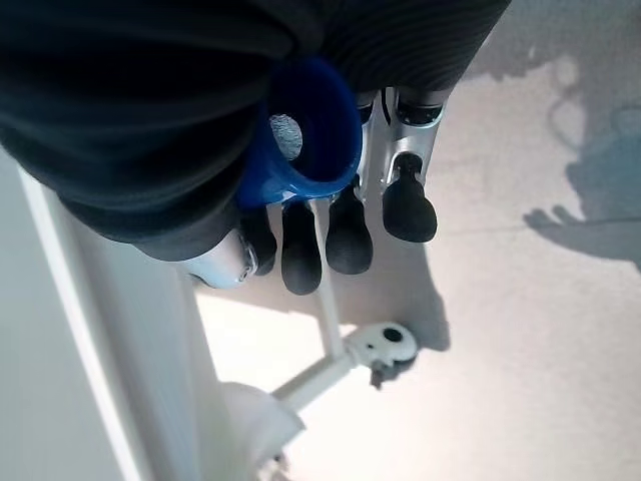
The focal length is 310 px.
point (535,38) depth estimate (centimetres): 39.9
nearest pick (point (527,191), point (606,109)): point (606,109)
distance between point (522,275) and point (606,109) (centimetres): 23.9
